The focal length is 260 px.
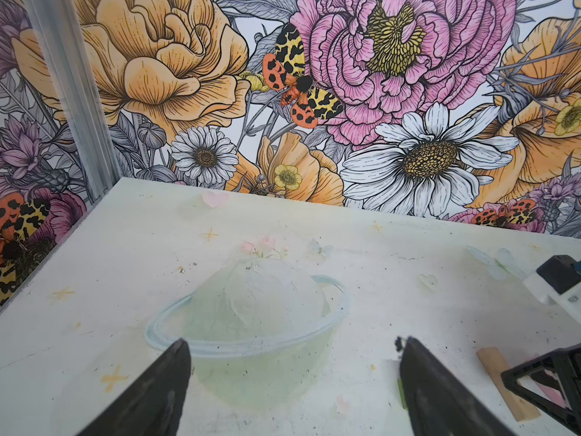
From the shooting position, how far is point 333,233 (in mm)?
499

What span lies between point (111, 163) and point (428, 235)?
0.66 m

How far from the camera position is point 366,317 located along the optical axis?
1.242 ft

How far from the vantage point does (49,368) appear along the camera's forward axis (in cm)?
28.1

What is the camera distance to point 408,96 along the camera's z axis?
0.44 meters

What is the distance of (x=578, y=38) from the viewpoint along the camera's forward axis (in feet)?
1.25

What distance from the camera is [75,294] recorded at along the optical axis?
340mm

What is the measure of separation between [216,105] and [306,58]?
0.17m

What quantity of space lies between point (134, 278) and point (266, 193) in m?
0.29

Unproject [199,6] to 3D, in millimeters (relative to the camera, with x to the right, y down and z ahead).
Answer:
(-131, -286, 366)

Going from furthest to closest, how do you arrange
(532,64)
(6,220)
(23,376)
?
(532,64)
(6,220)
(23,376)

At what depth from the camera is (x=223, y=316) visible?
349mm

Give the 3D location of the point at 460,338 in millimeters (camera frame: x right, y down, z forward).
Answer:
(249, 164, 376)

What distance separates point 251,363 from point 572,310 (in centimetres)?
33.8

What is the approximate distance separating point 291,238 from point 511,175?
48.8 centimetres

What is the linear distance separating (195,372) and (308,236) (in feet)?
0.87

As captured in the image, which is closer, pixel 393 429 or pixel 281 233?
pixel 393 429

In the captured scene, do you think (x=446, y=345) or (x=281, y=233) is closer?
(x=446, y=345)

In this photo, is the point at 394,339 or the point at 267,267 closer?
the point at 394,339

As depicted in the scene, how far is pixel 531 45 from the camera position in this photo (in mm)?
388

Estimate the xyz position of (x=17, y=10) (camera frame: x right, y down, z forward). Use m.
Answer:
(-0.346, -0.247, 0.326)

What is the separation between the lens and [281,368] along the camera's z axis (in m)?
0.31

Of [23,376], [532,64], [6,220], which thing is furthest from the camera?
[532,64]
